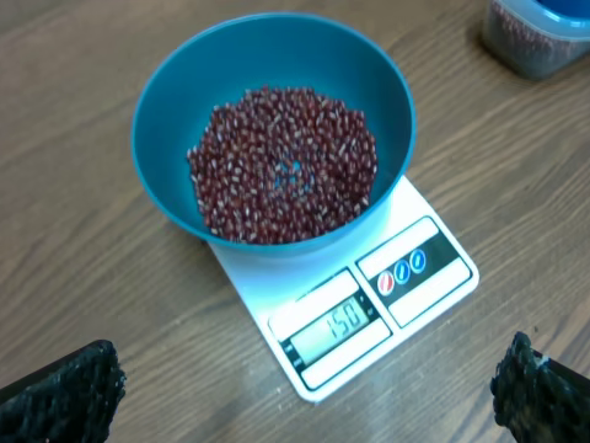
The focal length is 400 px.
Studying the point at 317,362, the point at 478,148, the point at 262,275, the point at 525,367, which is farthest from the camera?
the point at 478,148

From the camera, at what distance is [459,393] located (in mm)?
262

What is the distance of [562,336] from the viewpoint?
0.27 meters

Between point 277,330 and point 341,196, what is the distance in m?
0.10

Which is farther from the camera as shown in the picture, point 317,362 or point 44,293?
point 44,293

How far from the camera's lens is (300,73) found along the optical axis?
0.30 meters

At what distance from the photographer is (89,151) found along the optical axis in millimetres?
360

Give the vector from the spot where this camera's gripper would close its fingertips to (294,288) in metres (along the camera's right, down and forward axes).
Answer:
(-0.004, 0.013, 0.183)

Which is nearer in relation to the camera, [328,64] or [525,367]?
[525,367]

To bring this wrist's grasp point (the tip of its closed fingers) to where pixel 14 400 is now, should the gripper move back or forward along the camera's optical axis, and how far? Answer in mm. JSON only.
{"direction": "back", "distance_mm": 29}

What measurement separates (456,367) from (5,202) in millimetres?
380

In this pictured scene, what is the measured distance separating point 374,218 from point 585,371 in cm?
17.9

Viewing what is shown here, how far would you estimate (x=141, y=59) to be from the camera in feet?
1.32

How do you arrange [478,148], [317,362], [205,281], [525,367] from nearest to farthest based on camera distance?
[525,367], [317,362], [205,281], [478,148]

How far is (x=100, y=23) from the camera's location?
1.395 feet

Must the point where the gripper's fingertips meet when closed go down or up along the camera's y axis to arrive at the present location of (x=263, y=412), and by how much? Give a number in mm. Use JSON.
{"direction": "down", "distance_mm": 93}

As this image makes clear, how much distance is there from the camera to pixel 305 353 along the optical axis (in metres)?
0.26

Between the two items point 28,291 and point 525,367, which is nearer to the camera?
point 525,367

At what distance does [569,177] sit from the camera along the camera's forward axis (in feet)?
1.05

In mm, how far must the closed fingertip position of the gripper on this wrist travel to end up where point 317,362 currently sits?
177

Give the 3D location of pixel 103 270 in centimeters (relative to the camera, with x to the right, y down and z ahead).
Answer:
(-14.7, 3.8, 31.4)

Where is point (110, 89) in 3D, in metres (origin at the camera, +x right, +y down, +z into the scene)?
(-0.176, -0.126, 0.388)

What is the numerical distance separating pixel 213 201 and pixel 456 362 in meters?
0.20

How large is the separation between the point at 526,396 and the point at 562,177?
0.30 meters

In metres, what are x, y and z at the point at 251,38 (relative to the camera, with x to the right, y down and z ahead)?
(-0.030, -0.126, 0.278)

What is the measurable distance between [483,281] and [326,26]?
0.700ft

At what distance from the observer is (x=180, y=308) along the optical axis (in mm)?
298
